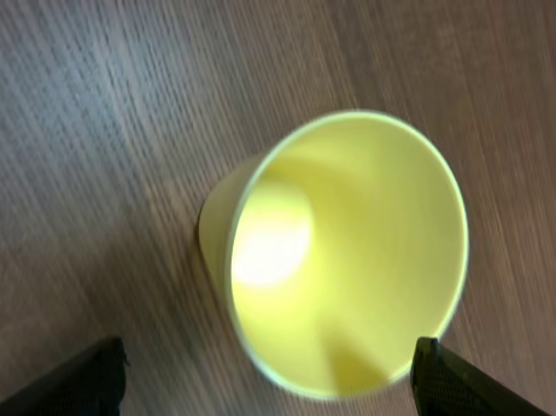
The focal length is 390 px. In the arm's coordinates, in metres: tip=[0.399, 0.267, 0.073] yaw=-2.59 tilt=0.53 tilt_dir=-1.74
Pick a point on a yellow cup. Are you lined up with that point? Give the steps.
Yellow cup: at (333, 230)
Where the gripper would land: (265, 354)
Error right in the image ≈ 0.055 m
Error up in the image ≈ 0.024 m
Image right, in the arm's axes = (cos(yaw), sin(yaw)) = (cos(-2.59), sin(-2.59)) = (-0.852, -0.524)
Image up, in the arm's axes = (-sin(yaw), cos(yaw)) = (0.524, -0.852)
Move = error right * image right + error up * image up = 0.055 * (-0.852, -0.524) + 0.024 * (0.524, -0.852) = (-0.034, -0.049) m
Target = tip + move = (0.399, 0.267) + (-0.034, -0.049) = (0.365, 0.218) m
Length of the move = sqrt((-0.034)^2 + (-0.049)^2) = 0.060 m
Lined up (within 0.02 m)? 0.060 >= 0.02, so no
